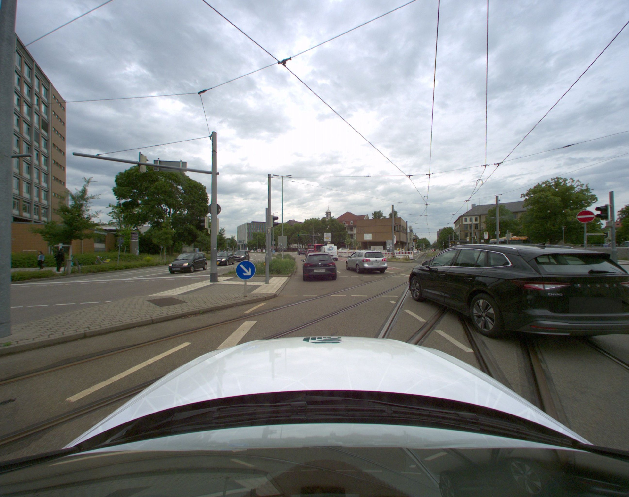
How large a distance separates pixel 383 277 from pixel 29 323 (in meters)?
12.4

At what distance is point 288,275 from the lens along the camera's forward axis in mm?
14678

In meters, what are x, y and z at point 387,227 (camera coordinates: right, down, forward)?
(13.96, -4.00, 47.93)

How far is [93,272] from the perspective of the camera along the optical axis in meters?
19.2

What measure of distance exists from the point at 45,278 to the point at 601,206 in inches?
1188

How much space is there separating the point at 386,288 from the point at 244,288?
18.7 ft

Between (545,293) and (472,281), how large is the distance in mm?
1220

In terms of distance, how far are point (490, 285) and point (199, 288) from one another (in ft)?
32.2

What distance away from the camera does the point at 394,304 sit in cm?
665

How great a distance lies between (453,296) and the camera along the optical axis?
16.2ft

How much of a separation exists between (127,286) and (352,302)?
1085 centimetres

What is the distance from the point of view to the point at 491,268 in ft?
13.3

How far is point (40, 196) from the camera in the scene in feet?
156

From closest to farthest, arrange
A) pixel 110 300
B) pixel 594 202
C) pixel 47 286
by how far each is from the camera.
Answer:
pixel 110 300 → pixel 47 286 → pixel 594 202

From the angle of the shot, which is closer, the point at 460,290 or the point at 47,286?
the point at 460,290

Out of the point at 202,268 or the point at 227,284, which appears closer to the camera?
the point at 227,284

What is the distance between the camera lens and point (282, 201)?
111 ft

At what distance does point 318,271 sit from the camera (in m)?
11.2

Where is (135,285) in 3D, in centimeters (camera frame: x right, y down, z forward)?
(-877, 184, 1124)

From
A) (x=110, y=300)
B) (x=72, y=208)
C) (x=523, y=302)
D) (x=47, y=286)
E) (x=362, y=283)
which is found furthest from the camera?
(x=72, y=208)

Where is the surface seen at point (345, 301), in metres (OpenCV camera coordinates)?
(0.79, 1.58, 7.01)

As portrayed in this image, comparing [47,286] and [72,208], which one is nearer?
[47,286]

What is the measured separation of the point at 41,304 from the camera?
7631 mm
